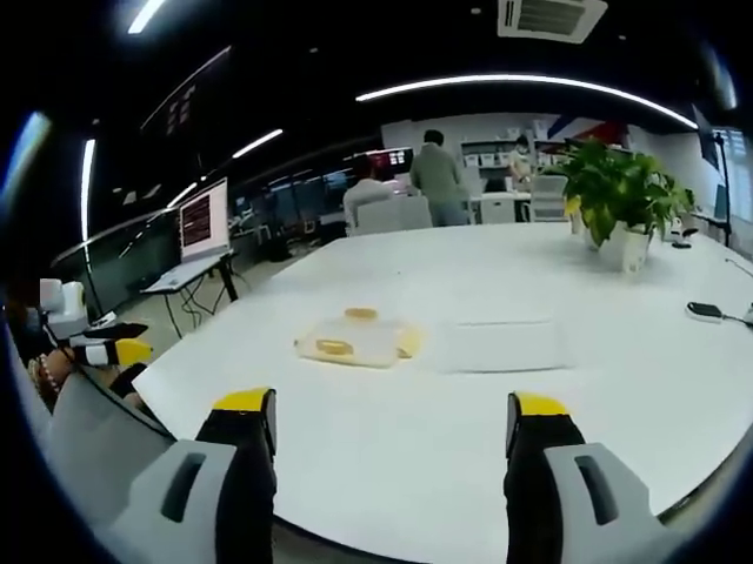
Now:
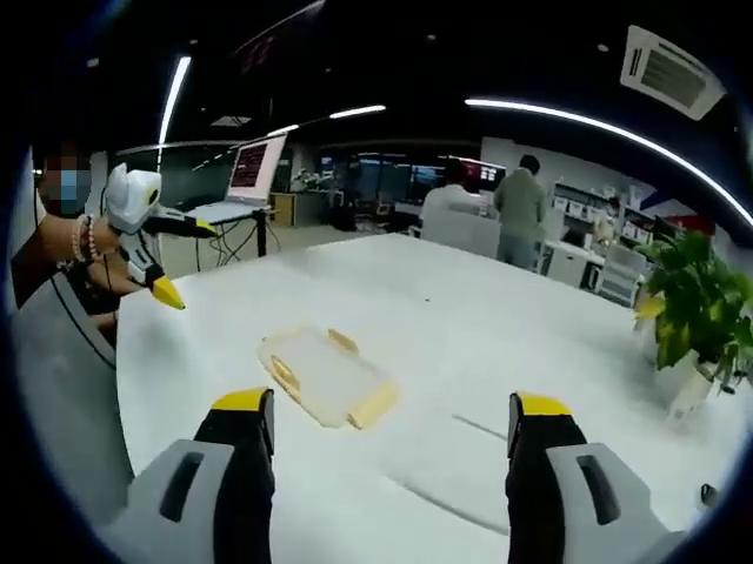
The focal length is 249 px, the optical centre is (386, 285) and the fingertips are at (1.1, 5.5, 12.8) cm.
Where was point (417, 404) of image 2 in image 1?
[437, 330]
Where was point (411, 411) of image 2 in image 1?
[436, 335]
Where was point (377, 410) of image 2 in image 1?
[413, 342]
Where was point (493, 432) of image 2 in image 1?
[500, 324]
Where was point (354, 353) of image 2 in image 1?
[373, 319]
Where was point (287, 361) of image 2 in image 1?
[334, 338]
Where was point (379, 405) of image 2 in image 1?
[415, 339]
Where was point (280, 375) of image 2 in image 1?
[329, 352]
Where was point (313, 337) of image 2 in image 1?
[333, 325]
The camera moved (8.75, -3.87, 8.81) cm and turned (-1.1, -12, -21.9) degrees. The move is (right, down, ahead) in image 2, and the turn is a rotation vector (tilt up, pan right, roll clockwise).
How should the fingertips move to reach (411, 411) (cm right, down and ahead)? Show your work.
Same point in image 1: (436, 335)
Lens distortion: small
Corrected for the turn = (436, 335) rotated by (1.1, 12, 21.9) degrees = (468, 359)
Shift in x = 468 - 411 = 57 px
Pixels from centre = 468 - 386 = 82 px
Depth = (focal length × move right - pixels from centre × move ahead) / shift = (249 × 8.75 - 82 × 8.81) / 57 = (2178.75 - 722.42) / 57 = 1456.33 / 57 = 25.5 cm
Right of the camera ≈ 2.8 cm
Down from the camera ≈ 14.3 cm
From the fingertips = (right, down, depth) - fingertips = (2.8, 14.3, 25.5) - (1.1, 5.5, 12.8) = (1.7, 8.8, 12.7) cm
Between the fingers? no
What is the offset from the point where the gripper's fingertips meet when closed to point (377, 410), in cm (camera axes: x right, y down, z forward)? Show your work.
Same point in image 1: (413, 342)
Lens distortion: small
Corrected for the turn = (413, 342) rotated by (1.1, 12, 21.9) degrees = (443, 355)
Shift in x = 443 - 377 = 66 px
Pixels from centre = 443 - 386 = 57 px
Depth = (focal length × move right - pixels from centre × move ahead) / shift = (249 × 8.75 - 57 × 8.81) / 66 = (2178.75 - 502.17) / 66 = 1676.58 / 66 = 25.4 cm
Right of the camera ≈ -1.0 cm
Down from the camera ≈ 14.0 cm
From the fingertips = (right, down, depth) - fingertips = (-1.0, 14.0, 25.4) - (1.1, 5.5, 12.8) = (-2.1, 8.5, 12.6) cm
Between the fingers? no
